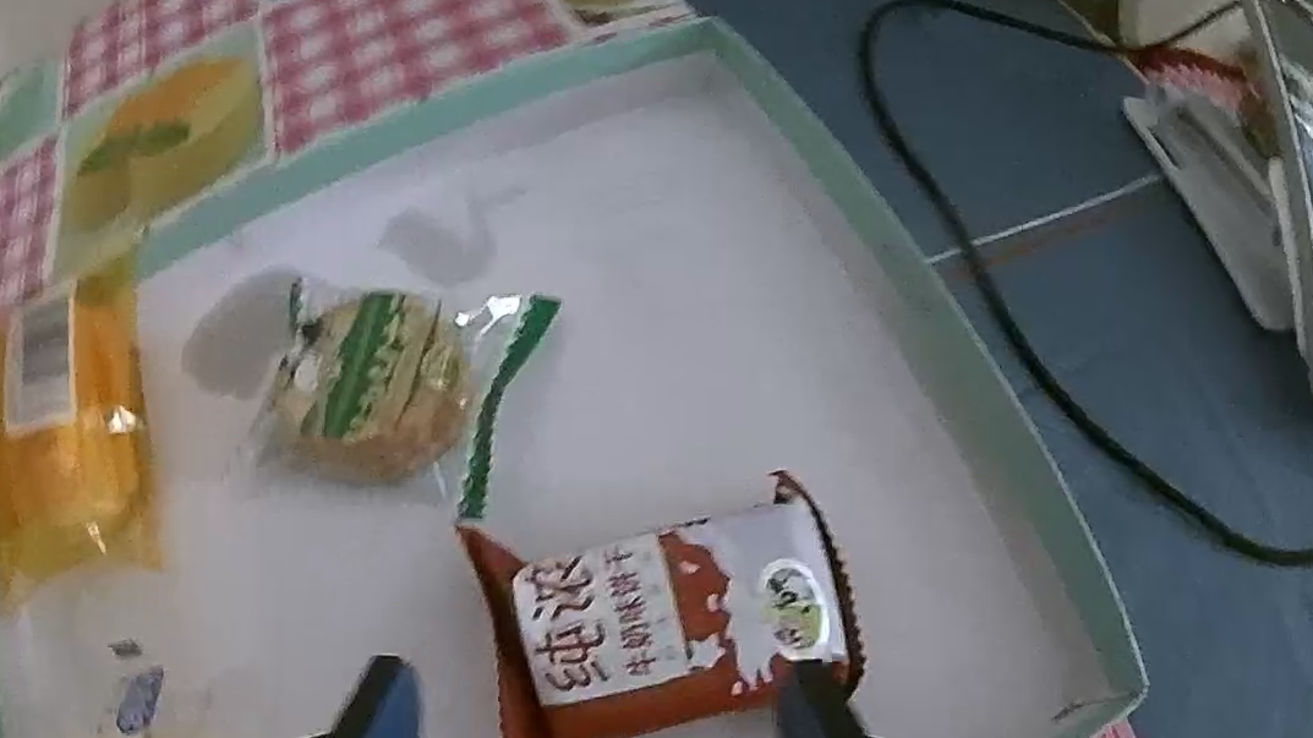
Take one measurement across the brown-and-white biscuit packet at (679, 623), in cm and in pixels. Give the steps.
Actual span ≈ 7.5 cm
Endpoints: (497, 658), (850, 591)
Span in pixels = √((850 - 497)² + (658 - 591)²) = 359 px
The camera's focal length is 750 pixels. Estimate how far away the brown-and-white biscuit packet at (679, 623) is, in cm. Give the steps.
Depth = focal length · actual span / span in pixels = 750 · 7.5 / 359 = 15.7 cm
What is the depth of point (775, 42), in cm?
24.8
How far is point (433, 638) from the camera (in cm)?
17.9
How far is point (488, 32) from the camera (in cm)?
26.7
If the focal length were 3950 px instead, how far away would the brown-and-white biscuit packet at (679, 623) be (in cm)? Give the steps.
Depth = focal length · actual span / span in pixels = 3950 · 7.5 / 359 = 82.5 cm
